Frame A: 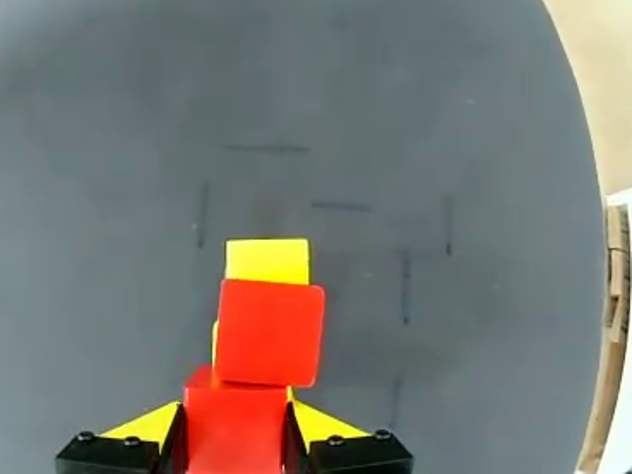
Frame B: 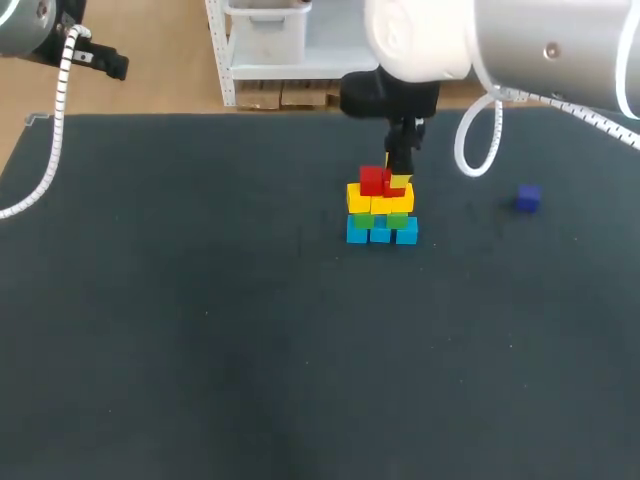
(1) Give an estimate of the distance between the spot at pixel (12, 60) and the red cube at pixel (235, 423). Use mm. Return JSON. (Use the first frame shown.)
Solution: {"value_mm": 363}
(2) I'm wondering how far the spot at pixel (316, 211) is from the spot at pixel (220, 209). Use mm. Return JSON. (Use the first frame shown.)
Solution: {"value_mm": 60}
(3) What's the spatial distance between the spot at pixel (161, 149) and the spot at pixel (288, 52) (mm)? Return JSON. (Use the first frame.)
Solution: {"value_mm": 117}
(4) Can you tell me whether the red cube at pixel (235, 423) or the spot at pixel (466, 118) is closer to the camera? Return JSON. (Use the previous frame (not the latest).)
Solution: {"value": "red cube at pixel (235, 423)"}
